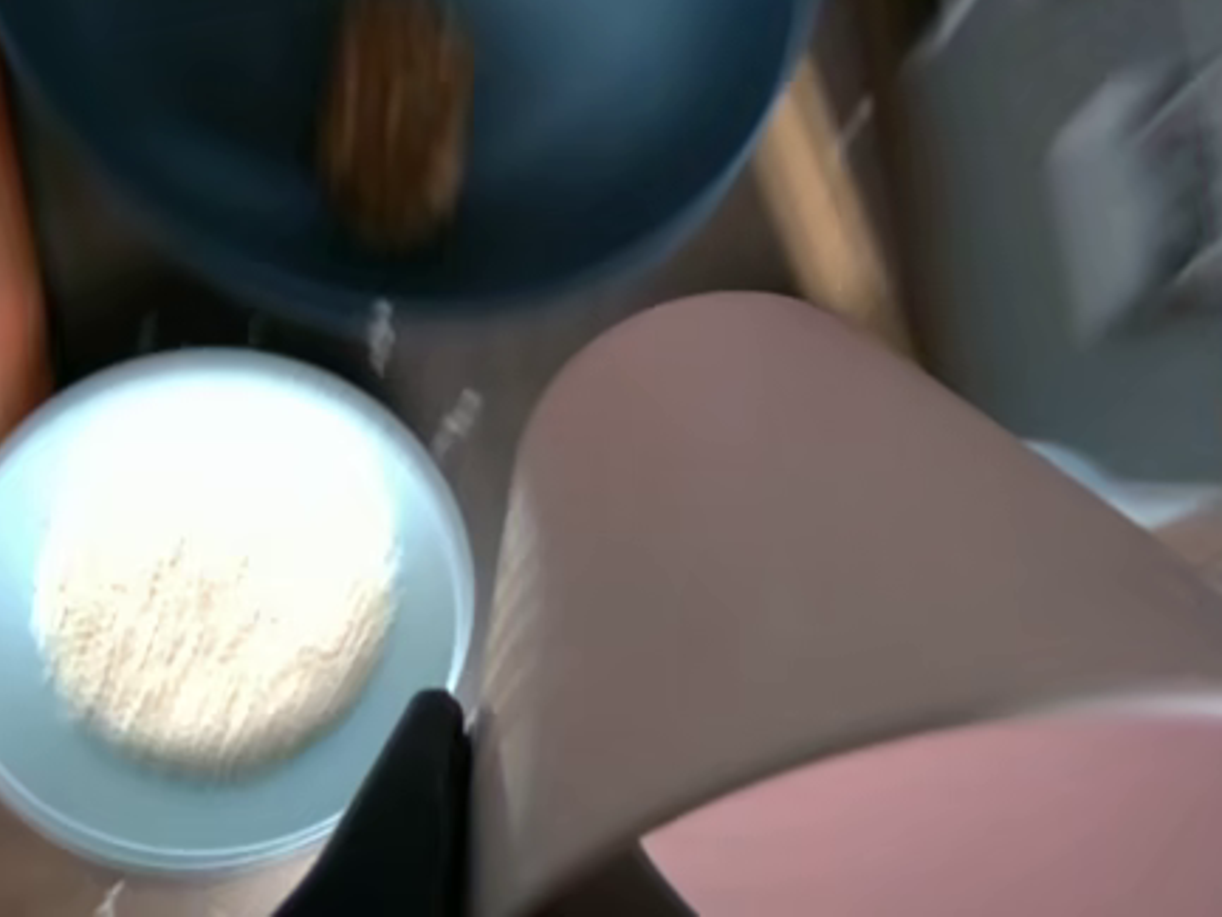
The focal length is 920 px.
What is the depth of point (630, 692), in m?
0.063
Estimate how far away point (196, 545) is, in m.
0.239
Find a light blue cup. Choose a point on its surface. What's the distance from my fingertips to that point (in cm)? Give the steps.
Where the fingertips would meet: pixel (471, 735), depth: about 9.5 cm
Light blue cup: pixel (150, 819), depth: about 22.6 cm
Forward = object depth - fingertip depth = 22.6 - 9.5 = 13.1 cm
Right of the fingertips: about -8.1 cm
Down from the fingertips: about 6.8 cm
Straight-line distance = sqrt(forward^2 + right^2 + down^2) = sqrt(13.1^2 + (-8.1)^2 + 6.8^2) = 16.8 cm
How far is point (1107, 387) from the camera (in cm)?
25.7
